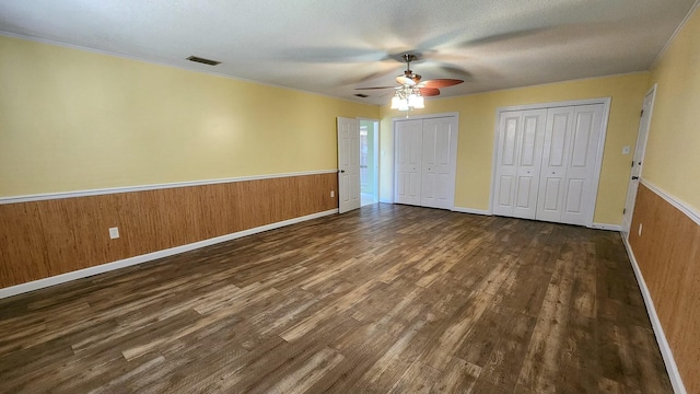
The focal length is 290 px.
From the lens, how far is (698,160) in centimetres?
171

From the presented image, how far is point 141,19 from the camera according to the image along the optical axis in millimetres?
2273

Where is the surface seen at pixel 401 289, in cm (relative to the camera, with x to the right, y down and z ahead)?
(50, 88, 273)

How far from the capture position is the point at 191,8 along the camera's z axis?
211 cm

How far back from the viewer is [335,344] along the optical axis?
1.99 metres

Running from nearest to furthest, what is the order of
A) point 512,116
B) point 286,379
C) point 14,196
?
point 286,379 → point 14,196 → point 512,116

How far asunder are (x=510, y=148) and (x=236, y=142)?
4660 millimetres

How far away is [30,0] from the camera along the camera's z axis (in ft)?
6.49

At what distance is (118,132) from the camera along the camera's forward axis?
10.3 ft

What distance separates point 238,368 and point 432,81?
3.22 m

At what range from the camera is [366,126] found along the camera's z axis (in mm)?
7723

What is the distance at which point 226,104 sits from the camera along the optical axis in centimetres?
403

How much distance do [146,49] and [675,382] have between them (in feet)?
16.0

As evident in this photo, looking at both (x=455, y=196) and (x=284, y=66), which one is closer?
(x=284, y=66)

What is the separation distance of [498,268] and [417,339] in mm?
1639

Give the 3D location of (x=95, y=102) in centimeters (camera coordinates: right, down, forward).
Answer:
(-264, -98, 297)

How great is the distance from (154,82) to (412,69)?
3.15m

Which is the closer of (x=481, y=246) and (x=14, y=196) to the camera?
(x=14, y=196)

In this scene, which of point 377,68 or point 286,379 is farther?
point 377,68

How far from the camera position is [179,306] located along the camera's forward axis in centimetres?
248

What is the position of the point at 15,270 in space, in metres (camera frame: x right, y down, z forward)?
(-3.12, 0.69, 2.67)

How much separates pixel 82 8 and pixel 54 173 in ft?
5.42

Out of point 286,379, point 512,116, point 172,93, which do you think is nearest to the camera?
point 286,379
